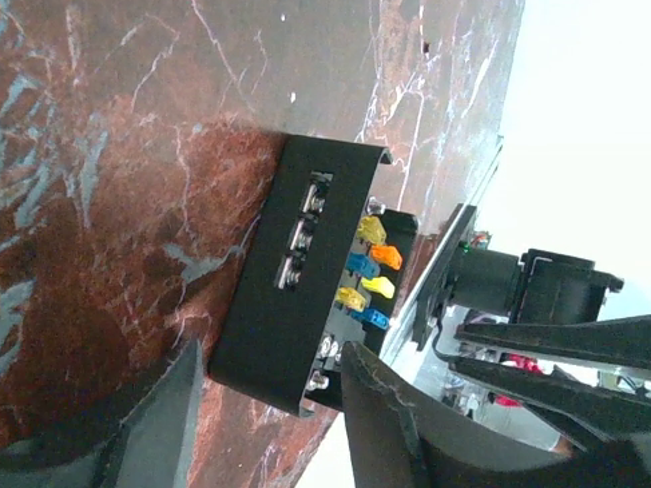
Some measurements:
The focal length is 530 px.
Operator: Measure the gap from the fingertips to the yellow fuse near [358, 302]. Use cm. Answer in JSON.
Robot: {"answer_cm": 4.7}
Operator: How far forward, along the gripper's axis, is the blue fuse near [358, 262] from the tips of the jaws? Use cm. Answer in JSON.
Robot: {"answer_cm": 3.4}
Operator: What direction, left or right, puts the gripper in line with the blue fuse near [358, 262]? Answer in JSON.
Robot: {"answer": "right"}
